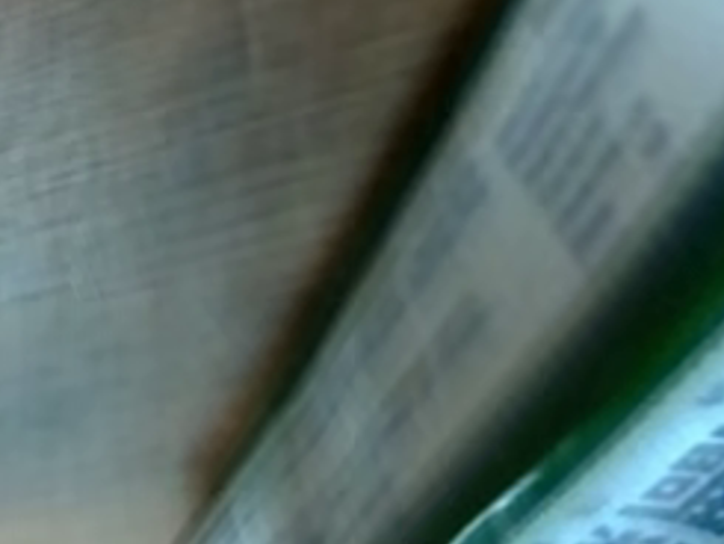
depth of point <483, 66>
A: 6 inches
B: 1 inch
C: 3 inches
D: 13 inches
C
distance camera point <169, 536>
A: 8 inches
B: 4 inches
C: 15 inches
B
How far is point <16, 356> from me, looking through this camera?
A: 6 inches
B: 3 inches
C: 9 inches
B
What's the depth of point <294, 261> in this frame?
3 inches
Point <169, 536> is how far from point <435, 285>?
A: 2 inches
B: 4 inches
A
